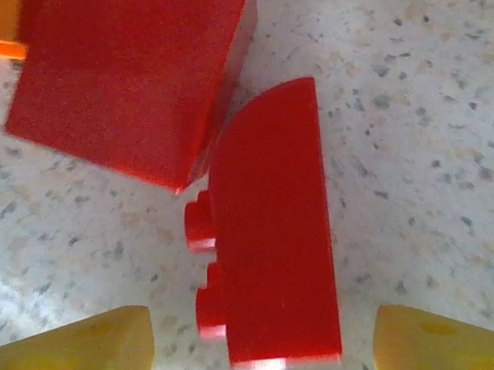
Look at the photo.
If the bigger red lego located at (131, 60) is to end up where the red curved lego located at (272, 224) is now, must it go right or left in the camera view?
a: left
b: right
b
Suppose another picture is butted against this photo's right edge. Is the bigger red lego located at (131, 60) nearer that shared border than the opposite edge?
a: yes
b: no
b
